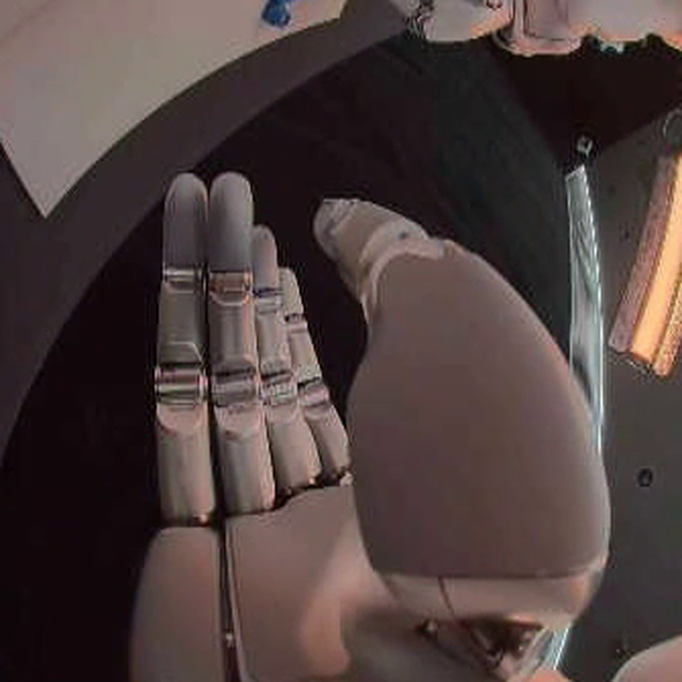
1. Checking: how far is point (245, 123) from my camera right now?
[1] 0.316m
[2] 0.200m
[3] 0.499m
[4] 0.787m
1
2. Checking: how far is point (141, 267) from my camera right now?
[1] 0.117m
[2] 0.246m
2
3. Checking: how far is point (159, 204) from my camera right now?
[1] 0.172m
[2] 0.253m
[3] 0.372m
2
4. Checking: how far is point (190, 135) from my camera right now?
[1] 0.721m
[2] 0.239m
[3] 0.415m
2
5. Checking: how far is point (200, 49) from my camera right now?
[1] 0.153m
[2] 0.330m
1
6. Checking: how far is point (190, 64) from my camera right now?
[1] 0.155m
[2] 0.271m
1
